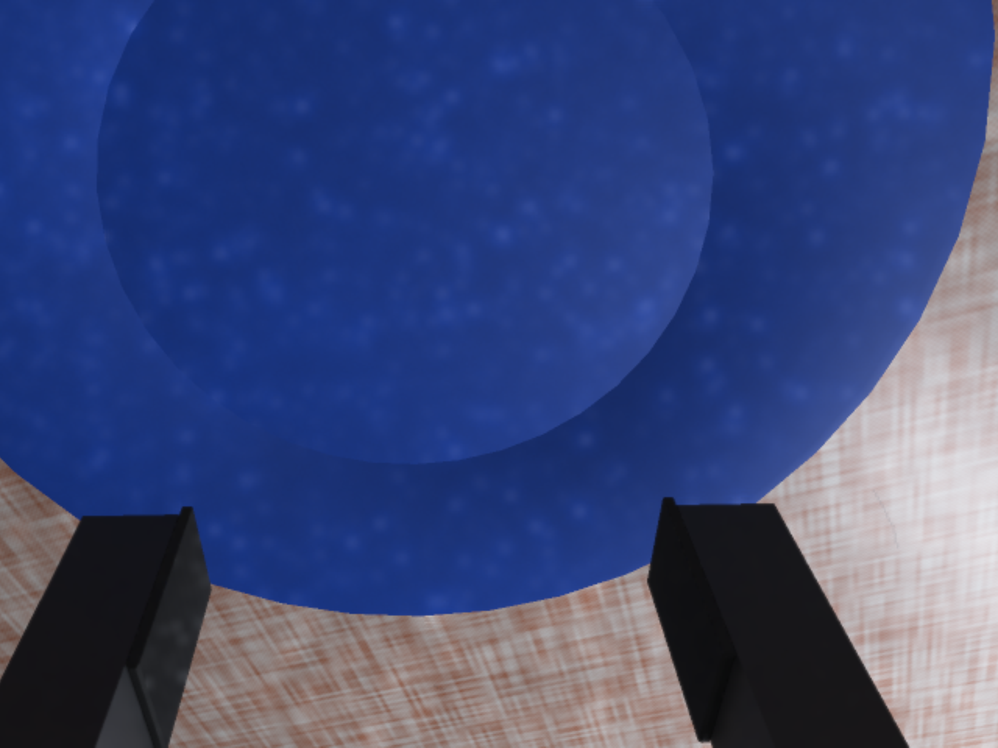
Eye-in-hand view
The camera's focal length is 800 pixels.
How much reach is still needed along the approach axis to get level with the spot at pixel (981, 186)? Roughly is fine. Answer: ~99mm.
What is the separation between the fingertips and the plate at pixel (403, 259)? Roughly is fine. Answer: ~95mm.
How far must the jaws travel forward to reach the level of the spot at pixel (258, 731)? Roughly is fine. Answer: ~102mm.
